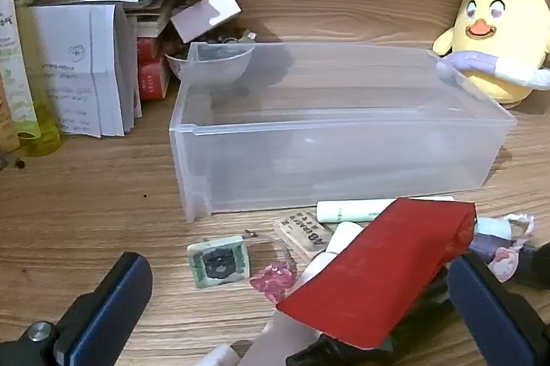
Need the closer of the red packet at (376, 273) and the mint tube at (359, 210) to the camera.
(A) the red packet
(B) the mint tube
(A) the red packet
Before the grasp: does the small square charm at (219, 261) fit within a 0.07 metres grip aperture?
(A) No
(B) Yes
(B) Yes
Work out how far the mint tube at (359, 210) is from the black bottle at (341, 351).
(A) 0.209 metres
(B) 0.120 metres
(B) 0.120 metres
